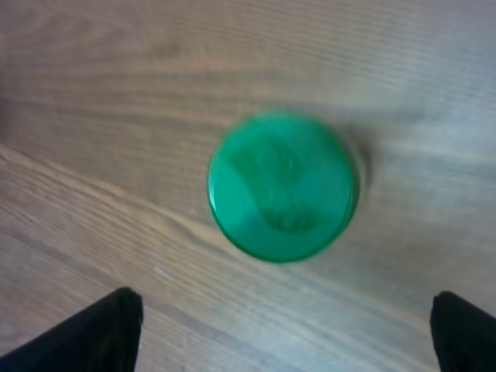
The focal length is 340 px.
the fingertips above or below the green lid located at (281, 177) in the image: below
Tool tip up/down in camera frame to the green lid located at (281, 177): up
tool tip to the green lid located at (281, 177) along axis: 6 cm
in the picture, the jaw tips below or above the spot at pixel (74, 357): above
